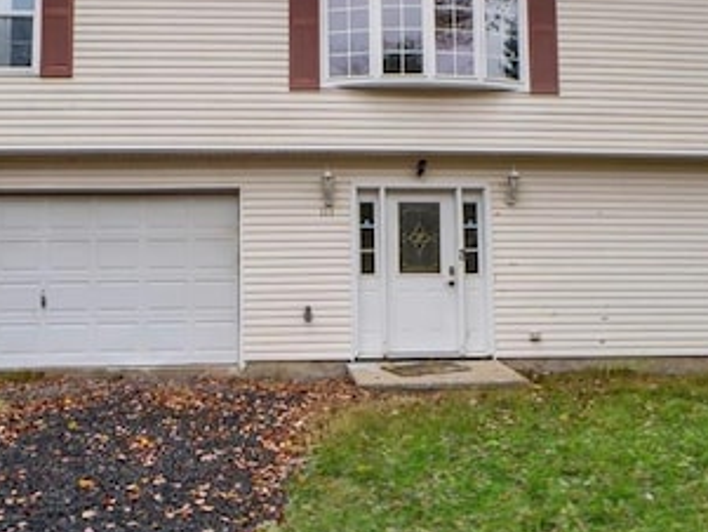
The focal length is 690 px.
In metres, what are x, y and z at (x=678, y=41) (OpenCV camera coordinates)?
(3.92, -2.74, 8.46)

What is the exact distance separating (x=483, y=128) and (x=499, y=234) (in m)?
1.27

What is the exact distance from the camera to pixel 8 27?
298 inches

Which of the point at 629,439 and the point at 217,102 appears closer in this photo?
the point at 629,439

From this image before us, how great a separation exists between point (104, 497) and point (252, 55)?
202 inches

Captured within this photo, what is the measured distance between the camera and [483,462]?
5120 millimetres

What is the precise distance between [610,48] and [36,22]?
6677 mm

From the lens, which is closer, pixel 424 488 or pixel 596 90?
pixel 424 488

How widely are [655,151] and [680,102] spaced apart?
2.30 ft

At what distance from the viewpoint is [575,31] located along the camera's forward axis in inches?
326

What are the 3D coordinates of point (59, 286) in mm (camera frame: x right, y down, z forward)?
(-3411, 219, 7915)

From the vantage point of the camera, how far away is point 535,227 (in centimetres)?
841

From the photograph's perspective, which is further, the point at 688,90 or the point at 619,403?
the point at 688,90

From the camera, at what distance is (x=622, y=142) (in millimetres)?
8278

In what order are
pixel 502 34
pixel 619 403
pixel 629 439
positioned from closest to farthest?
pixel 629 439, pixel 619 403, pixel 502 34

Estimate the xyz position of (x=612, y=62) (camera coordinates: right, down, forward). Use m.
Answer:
(3.08, -2.45, 8.33)

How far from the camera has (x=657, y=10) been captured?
8453 millimetres

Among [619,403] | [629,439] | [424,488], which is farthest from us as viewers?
[619,403]

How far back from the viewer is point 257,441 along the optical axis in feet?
18.8

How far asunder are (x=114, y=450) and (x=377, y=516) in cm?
237

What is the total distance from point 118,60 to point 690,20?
682 cm

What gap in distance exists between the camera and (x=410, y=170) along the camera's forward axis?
821cm

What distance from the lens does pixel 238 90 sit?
7764mm
